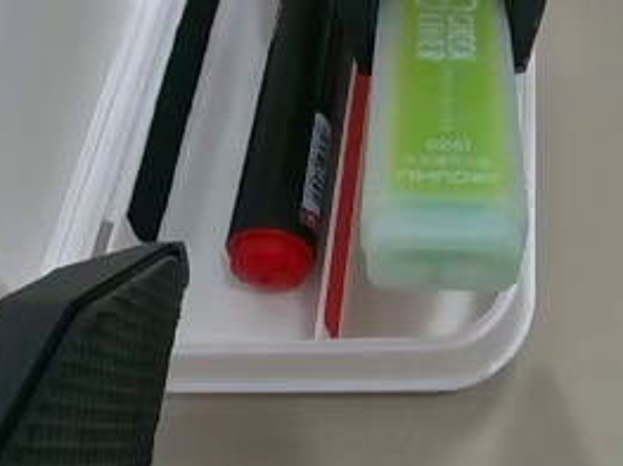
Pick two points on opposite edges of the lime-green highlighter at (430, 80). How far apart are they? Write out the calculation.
Actual size ~ 2.3 cm
Endpoints: (373, 80), (515, 80)
Apparent size = 515 - 373 = 142 px
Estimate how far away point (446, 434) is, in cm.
17.6
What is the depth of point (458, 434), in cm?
17.6
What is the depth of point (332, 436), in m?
0.180
